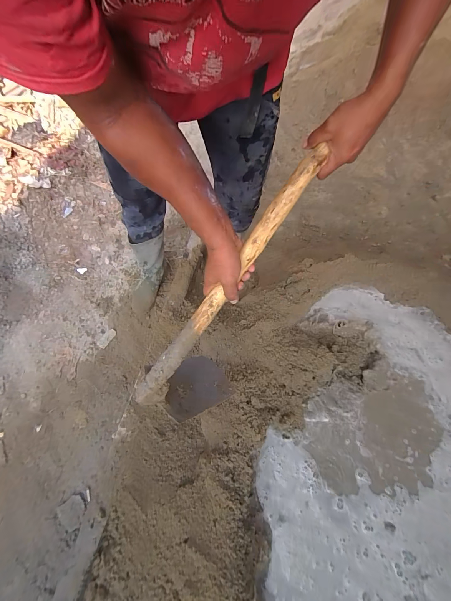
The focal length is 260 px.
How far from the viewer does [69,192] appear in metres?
1.335

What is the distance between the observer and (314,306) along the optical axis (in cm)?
88.2

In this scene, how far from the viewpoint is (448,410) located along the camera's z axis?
0.792 metres

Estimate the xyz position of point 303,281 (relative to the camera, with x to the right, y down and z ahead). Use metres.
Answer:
(0.256, -0.062, 0.852)

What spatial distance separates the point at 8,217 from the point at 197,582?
1.596m

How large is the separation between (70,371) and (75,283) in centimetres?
39.5

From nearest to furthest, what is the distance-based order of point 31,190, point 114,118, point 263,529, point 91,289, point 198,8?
point 198,8, point 114,118, point 263,529, point 91,289, point 31,190

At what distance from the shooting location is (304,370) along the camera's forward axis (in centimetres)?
77.6

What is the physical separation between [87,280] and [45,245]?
0.285 meters

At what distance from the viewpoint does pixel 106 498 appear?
0.813m

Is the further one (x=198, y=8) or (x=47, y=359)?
(x=47, y=359)

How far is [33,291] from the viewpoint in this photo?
115.9 centimetres

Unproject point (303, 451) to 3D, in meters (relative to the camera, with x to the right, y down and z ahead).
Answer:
(0.224, 0.436, 0.749)

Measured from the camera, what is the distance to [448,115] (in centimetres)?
139.6

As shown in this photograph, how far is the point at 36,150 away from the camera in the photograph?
141.2 cm

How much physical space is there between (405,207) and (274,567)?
1.528 metres

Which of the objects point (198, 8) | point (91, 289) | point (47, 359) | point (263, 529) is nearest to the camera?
point (198, 8)

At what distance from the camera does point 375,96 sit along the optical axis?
373 mm

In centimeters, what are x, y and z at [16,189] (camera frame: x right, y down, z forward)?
(-106.0, -56.3, 131.9)

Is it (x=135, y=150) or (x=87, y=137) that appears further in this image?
(x=87, y=137)

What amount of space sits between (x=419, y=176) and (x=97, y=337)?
1773mm

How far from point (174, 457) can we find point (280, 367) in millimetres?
452

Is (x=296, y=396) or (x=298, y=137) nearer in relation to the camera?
(x=296, y=396)
